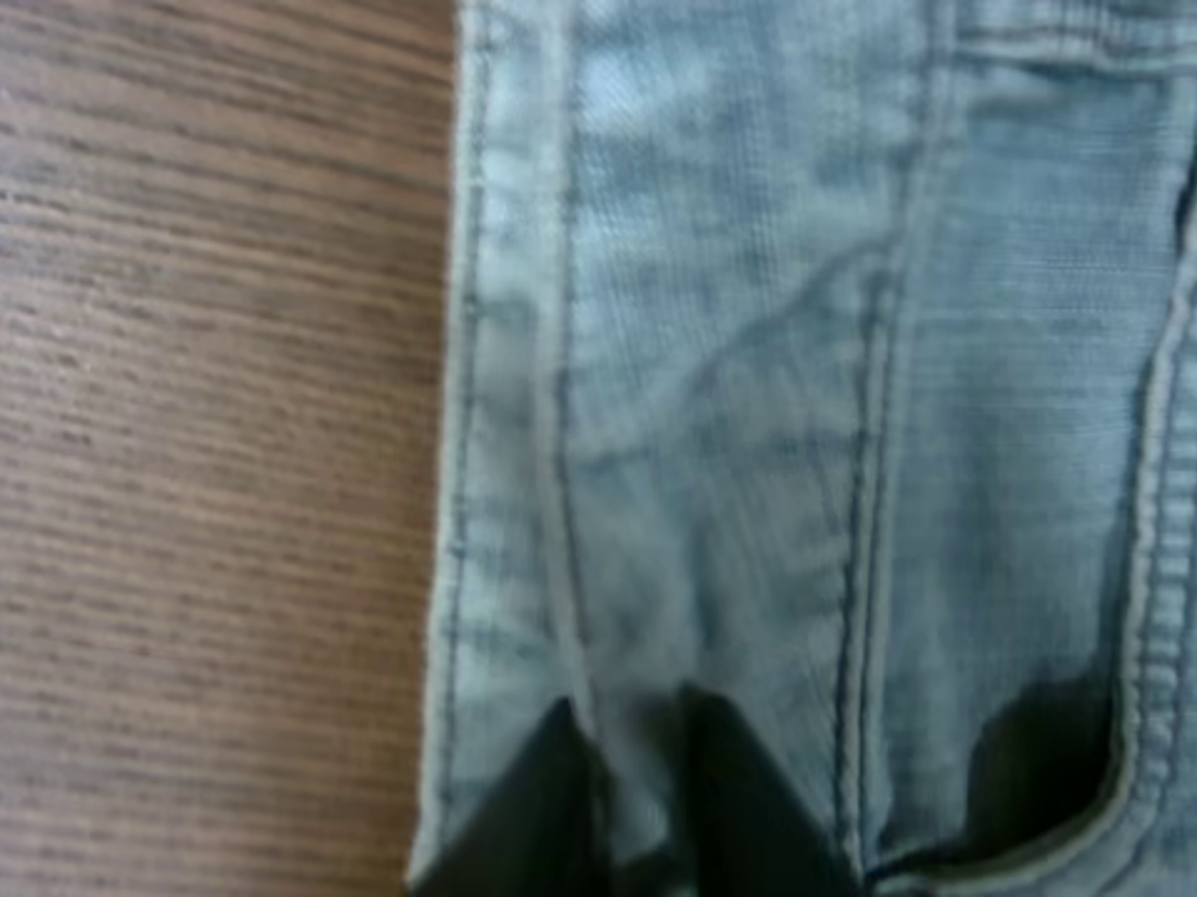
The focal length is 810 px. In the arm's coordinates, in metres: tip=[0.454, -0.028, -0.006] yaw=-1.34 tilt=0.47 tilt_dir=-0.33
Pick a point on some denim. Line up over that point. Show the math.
Denim: pixel (943, 394)
Spot straight below the gripper: (642, 736)
Gap right in the picture ≈ 0.042 m
Gap up in the picture ≈ 0.040 m
Picture right, in the arm's axes = (cos(yaw), sin(yaw)) = (cos(-1.34), sin(-1.34)) = (0.229, -0.973)
Picture up, in the arm's axes = (-sin(yaw), cos(yaw)) = (0.973, 0.229)
Move = gap right × picture right + gap up × picture up = 0.042 × (0.229, -0.973) + 0.040 × (0.973, 0.229) = (0.049, -0.032) m
Target = tip + move = (0.454, -0.028) + (0.049, -0.032) = (0.503, -0.060) m
Length of the move = √(0.049² + (-0.032)²) = 0.059 m
Lined up before moving (within 0.02 m)? 0.059 ≥ 0.02, so no
